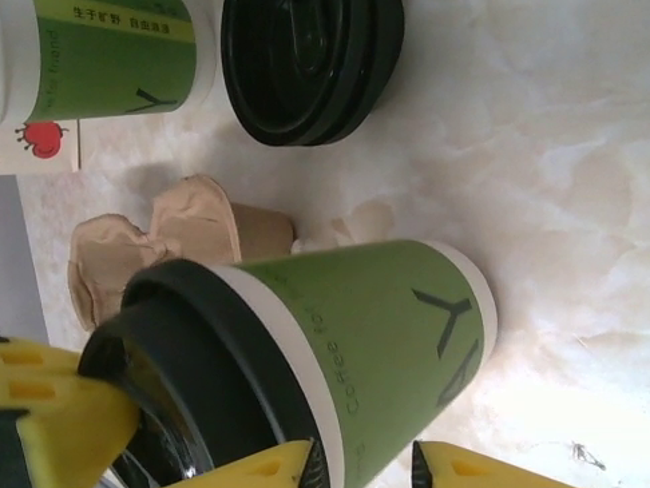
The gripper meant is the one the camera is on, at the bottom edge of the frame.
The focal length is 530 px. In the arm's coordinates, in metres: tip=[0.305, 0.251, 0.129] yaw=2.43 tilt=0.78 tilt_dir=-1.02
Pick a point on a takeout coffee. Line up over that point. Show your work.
Takeout coffee: at (336, 344)
Where the gripper would land: (605, 311)
Error right in the picture: about -0.031 m
Error up in the picture: about 0.008 m (measured in the arm's xy plane; from this camera angle, the point appears below the landing spot)
Picture right, in the arm's axes = (cos(yaw), sin(yaw)) = (cos(2.43), sin(2.43)) = (-0.757, 0.653)
Picture up, in the arm's axes = (-sin(yaw), cos(yaw)) = (-0.653, -0.757)
Move = error right * picture right + error up * picture up = -0.031 * (-0.757, 0.653) + 0.008 * (-0.653, -0.757) = (0.018, -0.026) m
Goal = tip + move = (0.305, 0.251) + (0.018, -0.026) = (0.323, 0.225) m
Distance to move = sqrt(0.018^2 + (-0.026)^2) = 0.032 m
Already lined up (within 0.02 m)? 0.032 >= 0.02, so no
